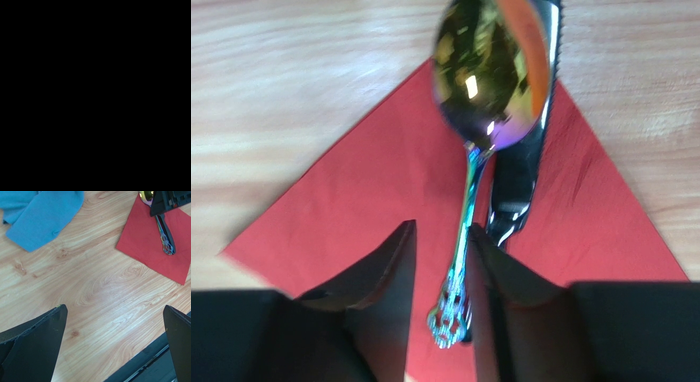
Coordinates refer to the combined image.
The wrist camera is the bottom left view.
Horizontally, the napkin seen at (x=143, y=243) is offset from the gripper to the right.
